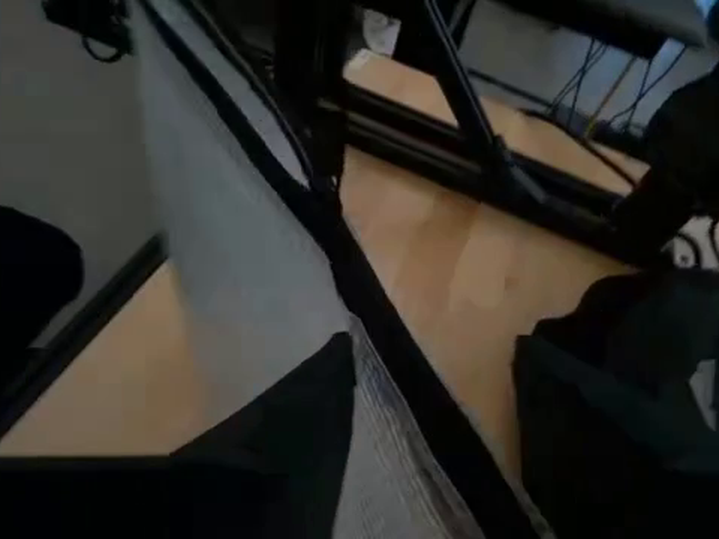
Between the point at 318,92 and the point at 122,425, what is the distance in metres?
0.337

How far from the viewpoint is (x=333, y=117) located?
468mm

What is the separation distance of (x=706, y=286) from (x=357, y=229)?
26.2 cm

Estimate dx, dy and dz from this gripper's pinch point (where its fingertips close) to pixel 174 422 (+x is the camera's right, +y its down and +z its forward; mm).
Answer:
(-128, 73, 188)

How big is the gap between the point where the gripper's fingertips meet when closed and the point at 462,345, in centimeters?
26.5

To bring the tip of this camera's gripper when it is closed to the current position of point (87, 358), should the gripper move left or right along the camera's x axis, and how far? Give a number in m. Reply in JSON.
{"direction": "left", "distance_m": 0.186}

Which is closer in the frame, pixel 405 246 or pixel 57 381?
pixel 57 381

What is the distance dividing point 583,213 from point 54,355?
441mm

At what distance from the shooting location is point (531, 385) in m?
0.090

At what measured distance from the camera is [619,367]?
262 mm

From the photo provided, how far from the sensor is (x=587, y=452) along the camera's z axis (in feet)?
0.230

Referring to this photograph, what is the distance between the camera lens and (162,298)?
1.129ft

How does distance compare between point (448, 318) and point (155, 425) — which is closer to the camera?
point (155, 425)

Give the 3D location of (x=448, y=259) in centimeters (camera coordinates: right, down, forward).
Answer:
(7.6, -0.8, 41.2)

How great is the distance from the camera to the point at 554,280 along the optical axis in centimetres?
41.8

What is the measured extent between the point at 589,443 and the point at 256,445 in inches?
1.88

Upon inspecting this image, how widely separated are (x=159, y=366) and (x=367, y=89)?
1.104ft

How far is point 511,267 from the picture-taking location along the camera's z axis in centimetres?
41.9

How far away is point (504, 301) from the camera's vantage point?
0.395m

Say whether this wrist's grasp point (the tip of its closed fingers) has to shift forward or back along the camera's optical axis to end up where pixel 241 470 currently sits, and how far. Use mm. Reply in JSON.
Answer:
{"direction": "back", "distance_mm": 62}

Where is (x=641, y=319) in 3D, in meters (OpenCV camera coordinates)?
(0.170, 0.030, 0.281)

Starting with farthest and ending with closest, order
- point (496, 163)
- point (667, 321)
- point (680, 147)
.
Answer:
point (496, 163), point (680, 147), point (667, 321)

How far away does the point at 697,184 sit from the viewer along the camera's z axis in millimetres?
369

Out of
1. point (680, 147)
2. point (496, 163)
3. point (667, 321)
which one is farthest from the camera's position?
point (496, 163)

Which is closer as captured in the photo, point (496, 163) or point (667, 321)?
point (667, 321)

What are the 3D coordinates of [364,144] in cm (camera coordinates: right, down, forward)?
(0.6, -12.1, 47.1)

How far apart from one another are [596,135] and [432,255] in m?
0.307
